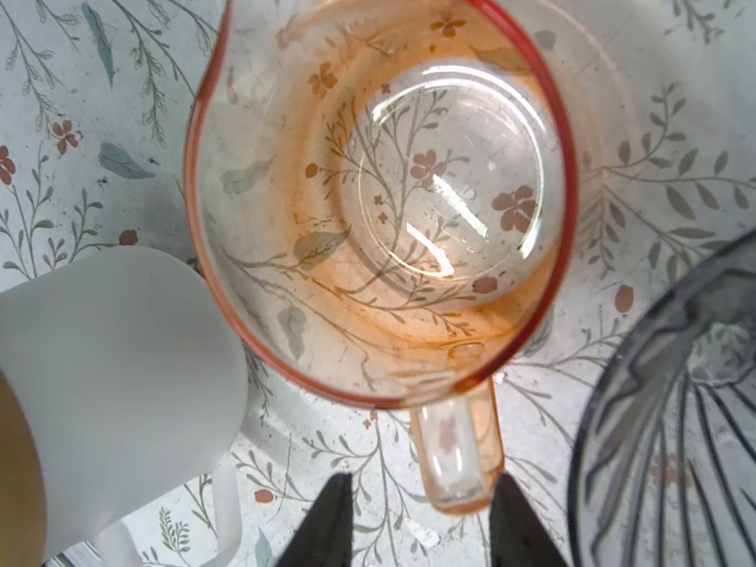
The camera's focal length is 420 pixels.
<question>gap between jaw tips and the white mug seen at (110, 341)? No need to be exact.</question>
<answer>11 centimetres</answer>
